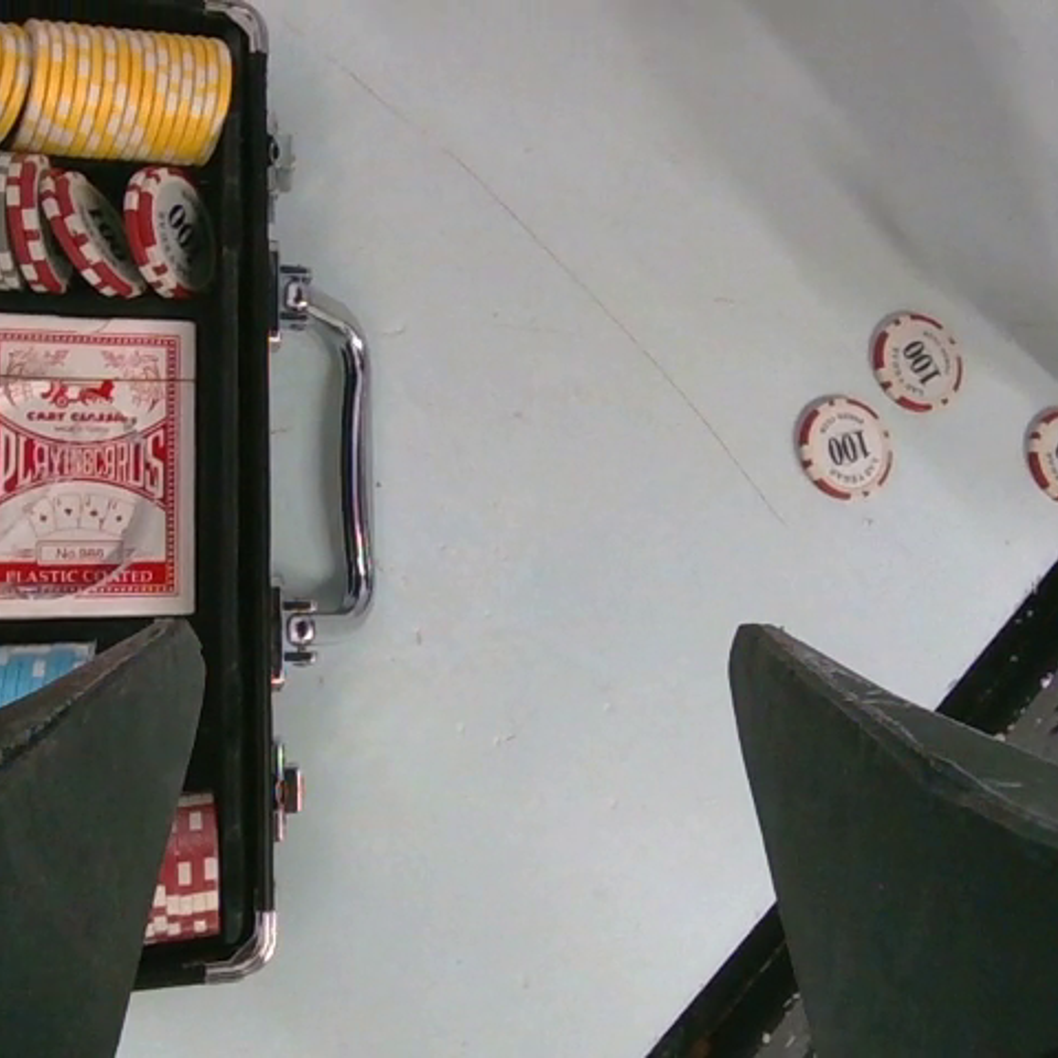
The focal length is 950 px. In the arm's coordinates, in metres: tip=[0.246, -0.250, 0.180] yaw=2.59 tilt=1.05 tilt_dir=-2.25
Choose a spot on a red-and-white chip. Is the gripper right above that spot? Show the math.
Red-and-white chip: pixel (845, 441)
Going straight down, the gripper lands at: (343, 662)
Offset right in the image ≈ 0.193 m
Offset up in the image ≈ 0.086 m
Image right, in the arm's axes = (cos(yaw), sin(yaw)) = (cos(2.59), sin(2.59)) = (-0.852, 0.524)
Image up, in the arm's axes = (-sin(yaw), cos(yaw)) = (-0.524, -0.852)
Move = offset right × image right + offset up × image up = 0.193 × (-0.852, 0.524) + 0.086 × (-0.524, -0.852) = (-0.209, 0.028) m
Target = tip + move = (0.246, -0.250) + (-0.209, 0.028) = (0.037, -0.222) m
Distance to move = √((-0.209)² + 0.028²) = 0.211 m
Lined up (within 0.02 m)? 0.211 ≥ 0.02, so no
